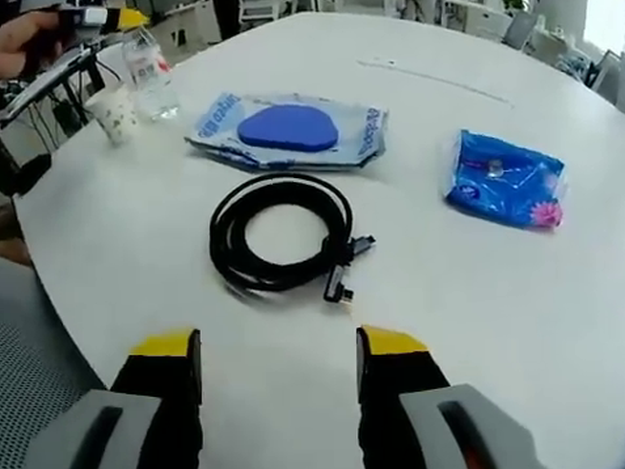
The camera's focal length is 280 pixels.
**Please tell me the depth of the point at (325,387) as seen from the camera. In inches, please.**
Its depth is about 5.6 inches.

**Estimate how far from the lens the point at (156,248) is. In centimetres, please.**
It's roughly 20.4 centimetres from the lens.

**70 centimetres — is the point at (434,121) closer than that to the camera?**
yes

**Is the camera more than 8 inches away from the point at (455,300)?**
no

